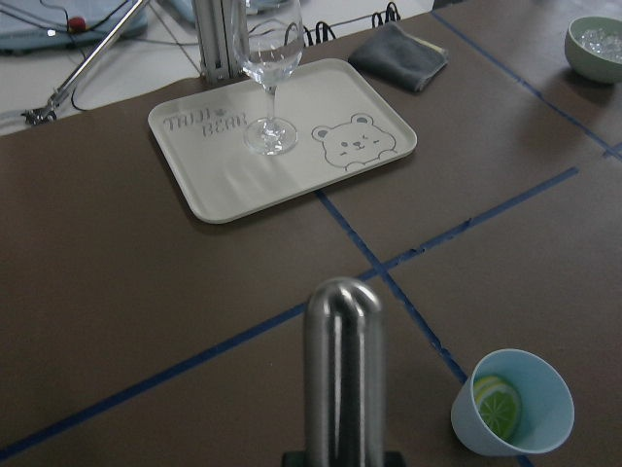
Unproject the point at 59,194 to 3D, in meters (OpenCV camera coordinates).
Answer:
(-0.292, -0.049, 0.524)

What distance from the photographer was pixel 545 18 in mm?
811

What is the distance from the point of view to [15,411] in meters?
0.39

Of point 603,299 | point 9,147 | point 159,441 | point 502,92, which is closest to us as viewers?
point 159,441

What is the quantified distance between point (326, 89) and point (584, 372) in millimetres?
479

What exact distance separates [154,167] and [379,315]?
1.618 ft

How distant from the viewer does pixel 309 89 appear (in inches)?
25.91

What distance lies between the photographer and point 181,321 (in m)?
0.44

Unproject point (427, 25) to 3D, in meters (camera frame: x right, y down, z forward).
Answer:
(0.199, -0.361, 0.777)

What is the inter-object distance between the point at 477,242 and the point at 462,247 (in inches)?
0.83

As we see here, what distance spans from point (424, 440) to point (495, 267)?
0.21 meters

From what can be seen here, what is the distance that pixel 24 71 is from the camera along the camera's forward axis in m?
0.82

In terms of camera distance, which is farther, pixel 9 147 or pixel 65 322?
pixel 9 147

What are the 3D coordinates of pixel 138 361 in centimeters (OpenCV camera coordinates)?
(-16.0, 11.6, 41.8)

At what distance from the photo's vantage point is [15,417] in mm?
384

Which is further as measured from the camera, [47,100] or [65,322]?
[47,100]

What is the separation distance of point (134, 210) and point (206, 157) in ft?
0.37

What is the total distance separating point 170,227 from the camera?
50.6 cm

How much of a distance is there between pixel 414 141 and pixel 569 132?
230 millimetres

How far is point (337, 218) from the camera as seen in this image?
1.724ft

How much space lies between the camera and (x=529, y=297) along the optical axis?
0.48 meters

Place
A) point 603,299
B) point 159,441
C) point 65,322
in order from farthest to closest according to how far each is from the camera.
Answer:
point 603,299
point 65,322
point 159,441

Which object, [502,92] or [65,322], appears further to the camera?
[502,92]
